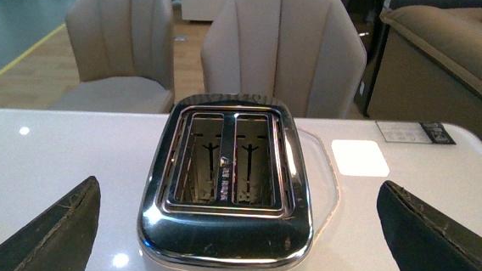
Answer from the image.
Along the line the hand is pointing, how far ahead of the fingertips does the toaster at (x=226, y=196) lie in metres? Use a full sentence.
Projected onto the approach axis, the distance from the fingertips to the toaster at (x=226, y=196) comes to 0.153 m.
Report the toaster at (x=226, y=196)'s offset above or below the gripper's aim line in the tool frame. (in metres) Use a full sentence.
In the wrist view, the vertical jog that puts the tool tip in line with the toaster at (x=226, y=196) is 0.148 m down.
